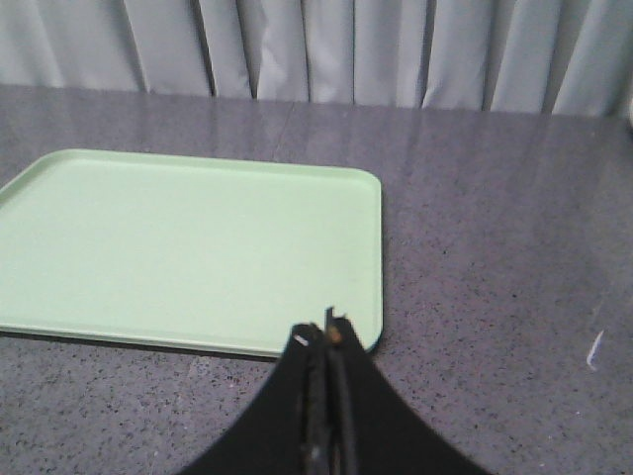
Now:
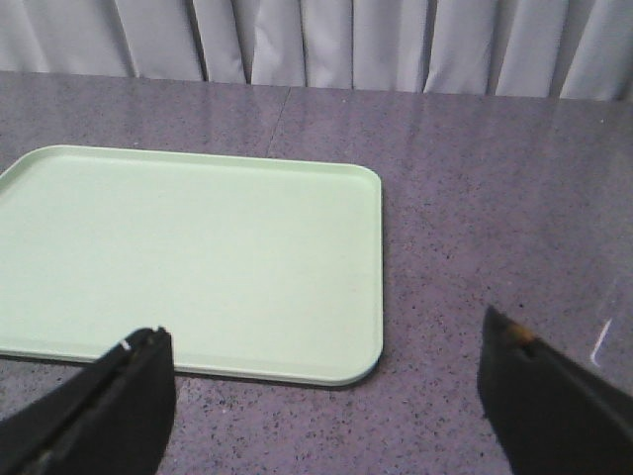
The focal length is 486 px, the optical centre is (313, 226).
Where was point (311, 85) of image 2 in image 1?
[314, 100]
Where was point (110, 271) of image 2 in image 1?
[122, 261]
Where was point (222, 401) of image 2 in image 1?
[229, 376]
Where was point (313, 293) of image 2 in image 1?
[315, 282]
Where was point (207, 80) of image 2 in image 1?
[214, 95]
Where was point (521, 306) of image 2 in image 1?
[514, 296]
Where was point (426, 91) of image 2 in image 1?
[424, 106]
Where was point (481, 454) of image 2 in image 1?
[475, 426]
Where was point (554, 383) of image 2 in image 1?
on the gripper
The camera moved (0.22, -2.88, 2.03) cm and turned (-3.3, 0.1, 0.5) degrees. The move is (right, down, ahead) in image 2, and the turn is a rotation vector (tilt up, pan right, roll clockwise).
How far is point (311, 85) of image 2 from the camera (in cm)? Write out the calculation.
Same point in image 1: (314, 100)
Lens distortion: small
With the camera's turn undone = (314, 100) rotated by (3.3, -0.1, -0.5) degrees = (312, 70)
Parallax in y = 70 - 85 = -15 px
Pixels from centre = 70 - 226 = -156 px
Depth = (focal length * move down - pixels from centre * move ahead) / parallax = (486 * (-2.88) - (-156) * 2.03) / (-15) = (-1399.68 - (-316.68)) / (-15) = -1083 / (-15) = 72.2 cm
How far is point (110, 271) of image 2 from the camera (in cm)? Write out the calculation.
Same point in image 1: (122, 261)
Lens distortion: small
With the camera's turn undone = (122, 261) rotated by (3.3, -0.1, -0.5) degrees = (122, 235)
Parallax in y = 235 - 271 = -36 px
Pixels from centre = 235 - 226 = 9 px
Depth = (focal length * move down - pixels from centre * move ahead) / parallax = (486 * (-2.88) - 9 * 2.03) / (-36) = (-1399.68 - 18.27) / (-36) = -1417.95 / (-36) = 39.4 cm
